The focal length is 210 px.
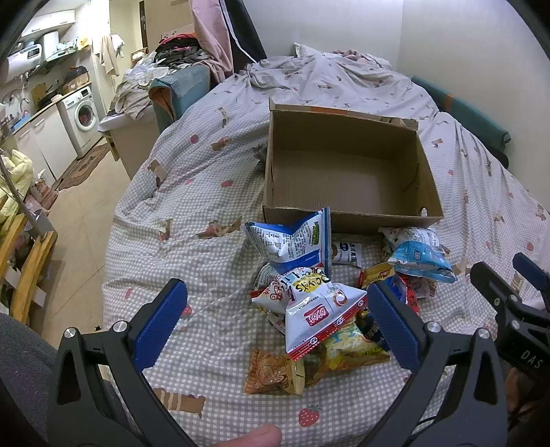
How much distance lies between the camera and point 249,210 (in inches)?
14.05

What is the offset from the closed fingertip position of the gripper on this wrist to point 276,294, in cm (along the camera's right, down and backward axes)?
(0.1, 3.9, -7.3)

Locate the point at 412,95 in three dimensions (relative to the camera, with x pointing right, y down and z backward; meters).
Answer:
(0.740, -0.680, -0.824)

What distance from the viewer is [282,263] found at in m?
0.23

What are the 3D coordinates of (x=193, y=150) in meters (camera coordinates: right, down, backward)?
(-0.196, -0.165, -0.455)

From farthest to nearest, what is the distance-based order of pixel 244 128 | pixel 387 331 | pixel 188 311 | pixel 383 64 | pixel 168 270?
1. pixel 383 64
2. pixel 244 128
3. pixel 168 270
4. pixel 188 311
5. pixel 387 331

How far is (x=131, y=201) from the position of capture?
1.217 feet

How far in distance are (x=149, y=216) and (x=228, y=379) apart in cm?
32.1

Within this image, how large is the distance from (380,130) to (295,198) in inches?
8.09

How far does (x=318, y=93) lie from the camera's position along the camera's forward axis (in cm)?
86.6

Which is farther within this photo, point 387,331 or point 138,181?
point 138,181

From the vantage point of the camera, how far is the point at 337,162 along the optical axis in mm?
401

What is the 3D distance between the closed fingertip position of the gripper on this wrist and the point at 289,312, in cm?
6.7

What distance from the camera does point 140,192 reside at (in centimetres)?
38.5

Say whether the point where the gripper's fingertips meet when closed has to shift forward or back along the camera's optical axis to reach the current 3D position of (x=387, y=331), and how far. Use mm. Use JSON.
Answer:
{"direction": "back", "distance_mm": 54}

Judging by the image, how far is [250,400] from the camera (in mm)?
165

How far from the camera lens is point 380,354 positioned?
157mm

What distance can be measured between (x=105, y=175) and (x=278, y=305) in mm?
1952

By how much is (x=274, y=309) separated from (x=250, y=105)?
75.4 cm

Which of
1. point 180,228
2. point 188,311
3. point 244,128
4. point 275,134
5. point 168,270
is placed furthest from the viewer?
point 244,128

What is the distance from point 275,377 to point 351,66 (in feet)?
5.04

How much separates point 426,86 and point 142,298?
1.77 metres

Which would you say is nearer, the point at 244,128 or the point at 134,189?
the point at 134,189

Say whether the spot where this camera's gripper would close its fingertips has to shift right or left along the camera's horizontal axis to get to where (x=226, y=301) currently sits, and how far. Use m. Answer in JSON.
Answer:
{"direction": "left", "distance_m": 0.062}

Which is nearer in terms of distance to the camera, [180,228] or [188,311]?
[188,311]

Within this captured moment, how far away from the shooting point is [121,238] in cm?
32.2

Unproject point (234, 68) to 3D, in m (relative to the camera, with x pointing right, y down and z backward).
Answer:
(-0.261, -0.950, -1.063)
